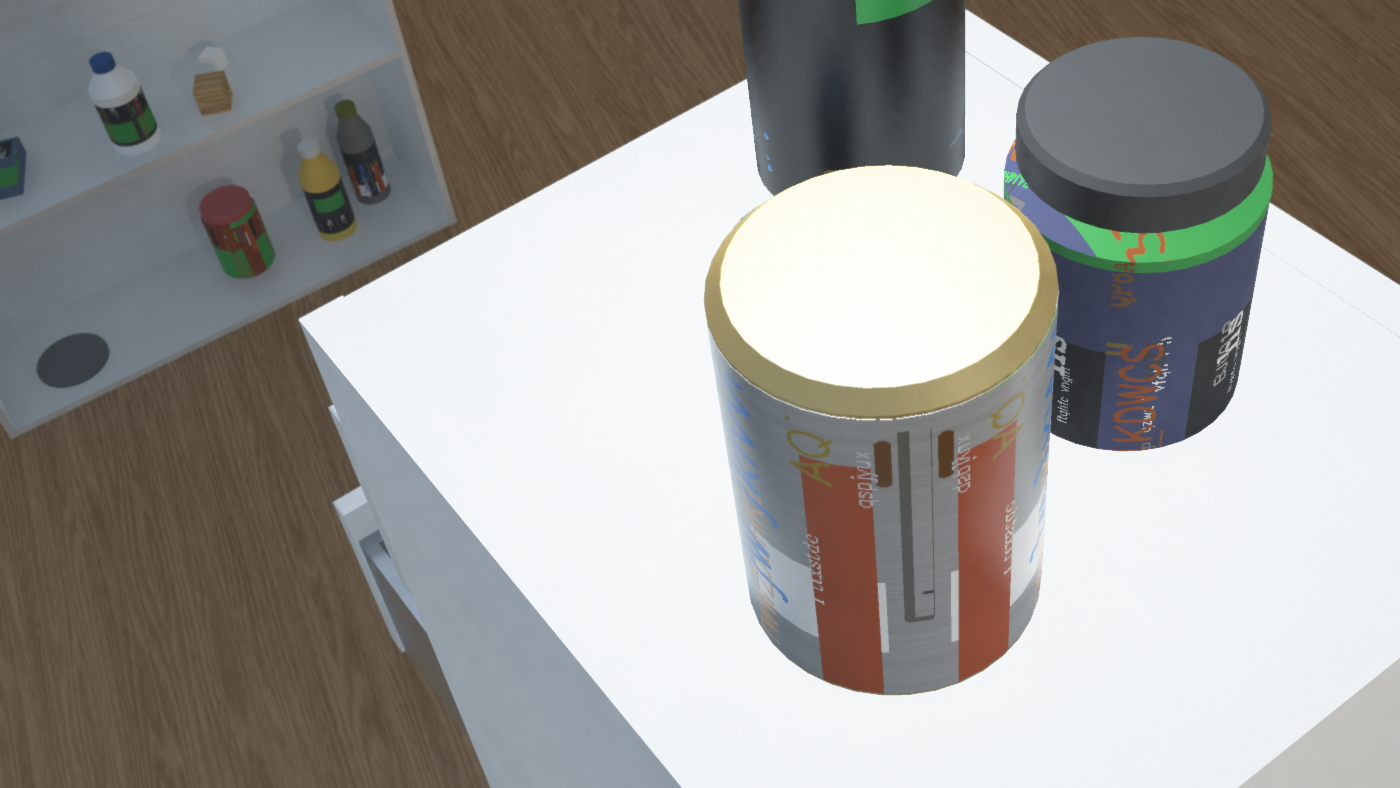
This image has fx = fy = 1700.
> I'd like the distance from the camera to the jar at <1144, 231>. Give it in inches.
Close to 15.5 in.
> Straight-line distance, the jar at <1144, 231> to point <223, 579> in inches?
The distance is about 75.6 in.
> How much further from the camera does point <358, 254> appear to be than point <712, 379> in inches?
Estimated 80.3 in.
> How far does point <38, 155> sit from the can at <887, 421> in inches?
About 84.9 in apart.
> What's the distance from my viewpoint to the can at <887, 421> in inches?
I'd estimate 13.2 in.
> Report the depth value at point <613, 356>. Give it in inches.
About 19.7 in.
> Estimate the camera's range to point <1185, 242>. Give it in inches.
Approximately 15.6 in.
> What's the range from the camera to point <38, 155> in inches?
About 89.0 in.
